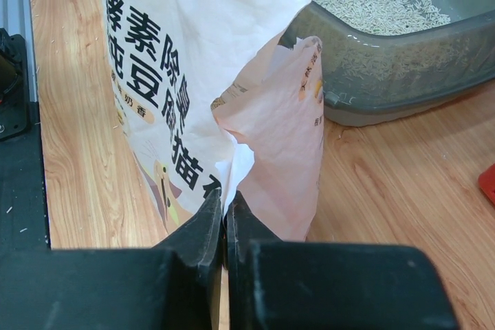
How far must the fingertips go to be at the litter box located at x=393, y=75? Distance from the claw tips to the litter box is estimated at 21.0 cm.
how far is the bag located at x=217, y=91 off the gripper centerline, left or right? Compared with the fingertips, the bag sits off to the side by 0.4 cm right.
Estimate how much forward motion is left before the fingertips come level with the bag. For the fingertips to be even with the bag, the arm must advance 1.1 cm.
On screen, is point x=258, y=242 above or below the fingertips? Point x=258, y=242 appears below the fingertips in the frame.
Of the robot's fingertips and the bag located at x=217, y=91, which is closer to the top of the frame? The bag located at x=217, y=91 is closer to the top edge than the robot's fingertips.
